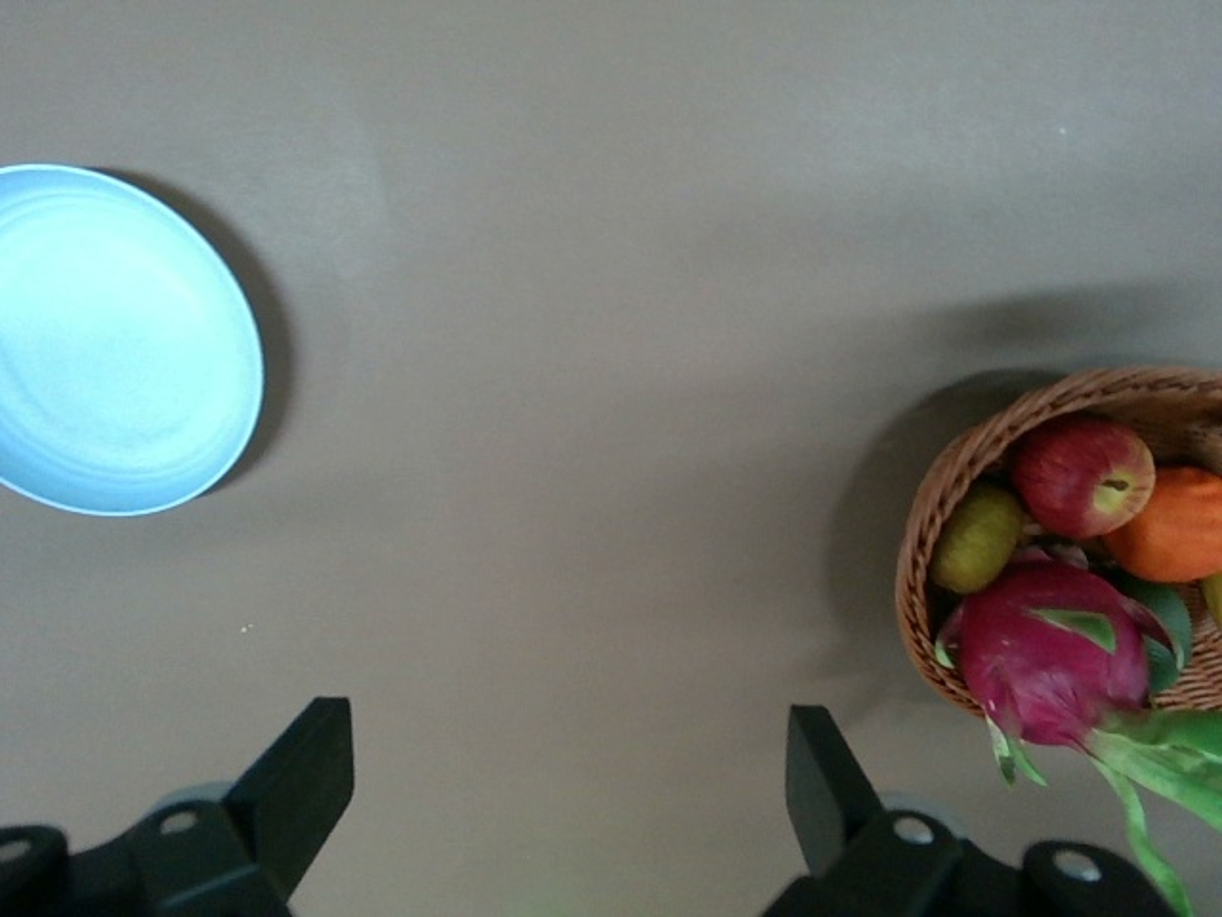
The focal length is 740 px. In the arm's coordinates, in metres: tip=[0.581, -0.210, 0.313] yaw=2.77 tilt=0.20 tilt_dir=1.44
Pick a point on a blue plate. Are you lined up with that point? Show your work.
Blue plate: at (115, 344)
Spot straight below the gripper: (575, 425)
Gap right in the picture ≈ -0.270 m
Gap up in the picture ≈ 0.060 m
Picture right, in the arm's axes = (cos(yaw), sin(yaw)) = (cos(2.77), sin(2.77)) = (-0.932, 0.363)
Picture up, in the arm's axes = (-sin(yaw), cos(yaw)) = (-0.363, -0.932)
Move = gap right × picture right + gap up × picture up = -0.270 × (-0.932, 0.363) + 0.060 × (-0.363, -0.932) = (0.230, -0.154) m
Target = tip + move = (0.581, -0.210) + (0.230, -0.154) = (0.811, -0.364) m
Distance to move = √(0.230² + (-0.154)²) = 0.277 m
Lined up (within 0.02 m)? 0.277 ≥ 0.02, so no
